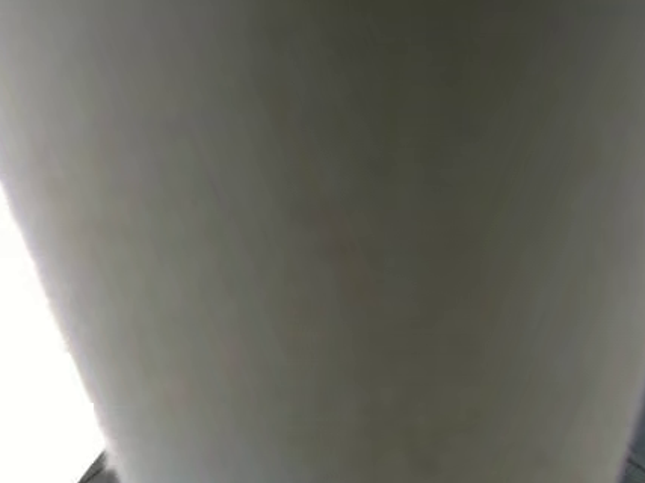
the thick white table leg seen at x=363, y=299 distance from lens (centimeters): 4.3
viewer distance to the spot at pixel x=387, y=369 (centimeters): 4.6
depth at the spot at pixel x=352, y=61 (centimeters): 3.8
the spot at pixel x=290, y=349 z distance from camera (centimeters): 4.6
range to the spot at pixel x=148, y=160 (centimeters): 4.1
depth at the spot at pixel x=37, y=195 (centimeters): 4.6
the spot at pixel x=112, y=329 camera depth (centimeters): 4.9
